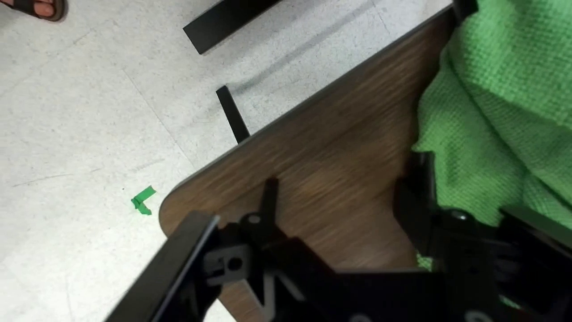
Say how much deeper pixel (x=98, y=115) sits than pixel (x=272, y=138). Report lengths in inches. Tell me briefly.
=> Measured from the camera, pixel (x=98, y=115) sits behind pixel (x=272, y=138) by 26.7 in.
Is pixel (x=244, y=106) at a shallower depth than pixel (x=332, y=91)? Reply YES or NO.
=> NO
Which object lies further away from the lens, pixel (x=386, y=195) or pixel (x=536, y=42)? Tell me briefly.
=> Depth comparison of pixel (x=386, y=195) and pixel (x=536, y=42): the farther is pixel (x=386, y=195).
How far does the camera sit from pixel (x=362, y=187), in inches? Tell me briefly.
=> Pixel (x=362, y=187) appears at a camera distance of 6.6 in.
